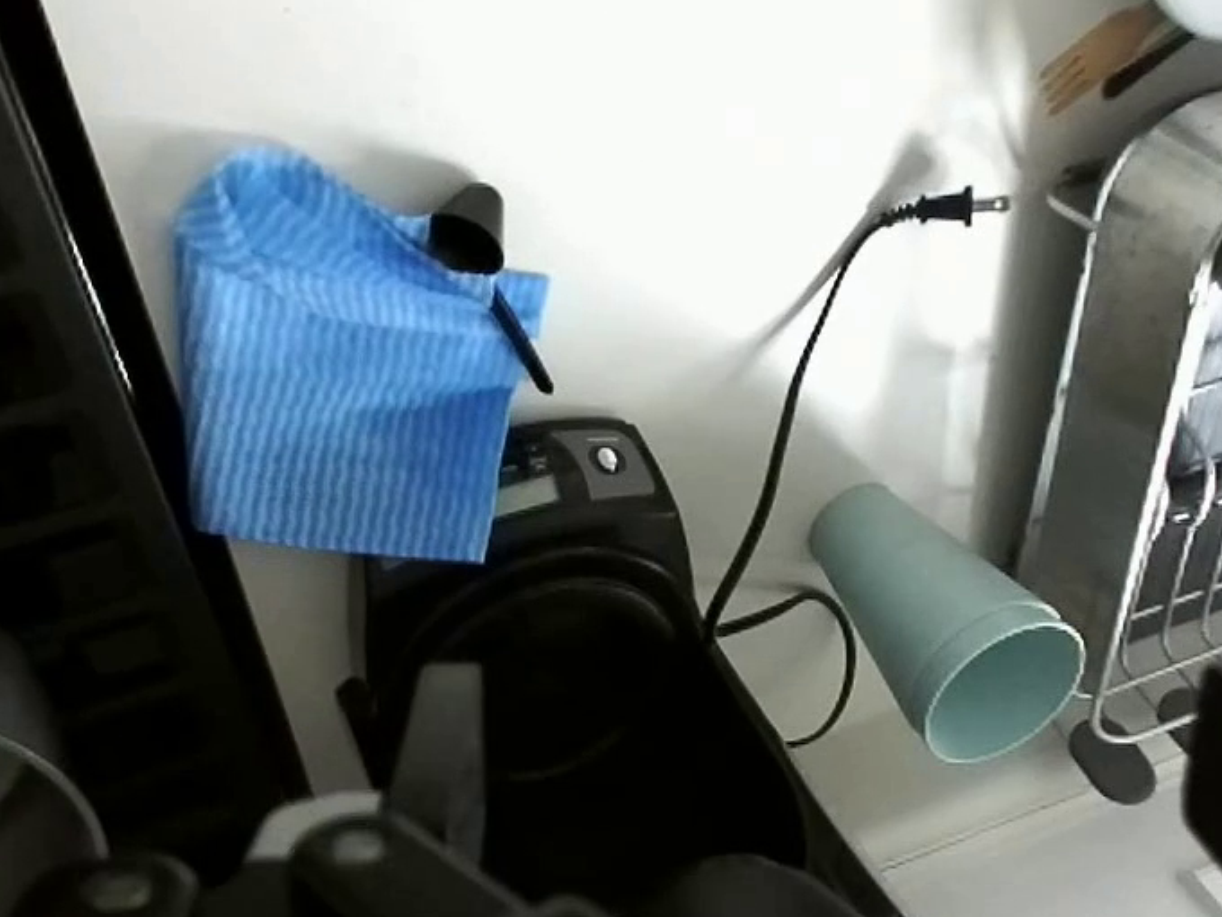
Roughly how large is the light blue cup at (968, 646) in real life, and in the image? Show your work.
Physical span ≈ 16.0 cm
Edges: (846, 491), (1036, 733)
Span in pixels = √((1036 - 846)² + (733 - 491)²) = 308 px
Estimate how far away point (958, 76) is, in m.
0.589
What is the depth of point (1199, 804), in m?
0.157
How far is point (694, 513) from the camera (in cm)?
69.1
